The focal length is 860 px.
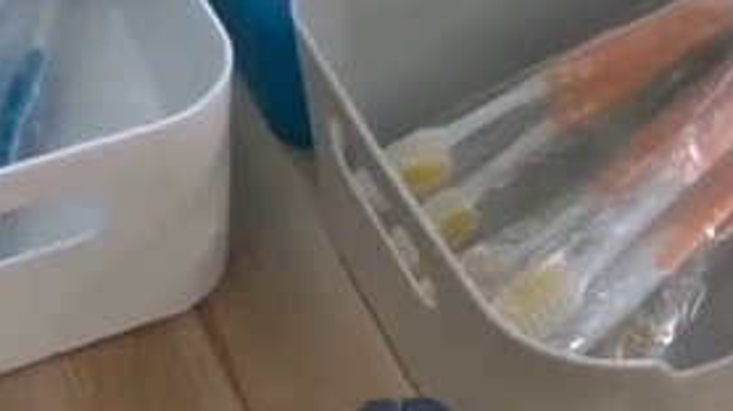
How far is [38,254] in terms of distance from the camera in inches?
7.96

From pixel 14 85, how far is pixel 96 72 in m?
0.036

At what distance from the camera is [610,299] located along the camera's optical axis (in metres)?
0.207

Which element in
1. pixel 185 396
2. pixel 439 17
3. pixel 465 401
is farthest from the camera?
pixel 439 17

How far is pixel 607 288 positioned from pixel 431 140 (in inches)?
2.95

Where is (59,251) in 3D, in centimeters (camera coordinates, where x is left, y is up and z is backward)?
(7.5, -1.1, -20.5)

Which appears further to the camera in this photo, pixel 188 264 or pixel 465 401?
pixel 188 264

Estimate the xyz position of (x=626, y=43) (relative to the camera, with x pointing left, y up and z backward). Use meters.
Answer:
(-0.073, 0.045, -0.250)

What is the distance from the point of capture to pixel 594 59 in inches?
9.91

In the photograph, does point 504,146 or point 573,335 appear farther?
point 504,146

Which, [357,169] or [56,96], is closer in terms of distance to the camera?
[357,169]

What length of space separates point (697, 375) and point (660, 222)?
45 mm

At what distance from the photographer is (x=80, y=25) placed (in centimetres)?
31.7

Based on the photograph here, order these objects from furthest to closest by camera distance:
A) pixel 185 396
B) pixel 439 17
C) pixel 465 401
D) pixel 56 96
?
1. pixel 56 96
2. pixel 439 17
3. pixel 185 396
4. pixel 465 401

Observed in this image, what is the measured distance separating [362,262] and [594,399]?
0.090 meters

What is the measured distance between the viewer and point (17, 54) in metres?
0.287

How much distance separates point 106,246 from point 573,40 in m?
0.163

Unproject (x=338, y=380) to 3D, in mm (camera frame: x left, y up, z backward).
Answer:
(8, -49, -238)

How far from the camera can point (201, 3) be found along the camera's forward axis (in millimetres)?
222

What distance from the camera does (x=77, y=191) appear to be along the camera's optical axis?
192mm

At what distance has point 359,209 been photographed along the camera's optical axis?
0.225 meters

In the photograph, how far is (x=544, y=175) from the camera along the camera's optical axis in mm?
260

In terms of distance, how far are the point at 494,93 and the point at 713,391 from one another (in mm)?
108
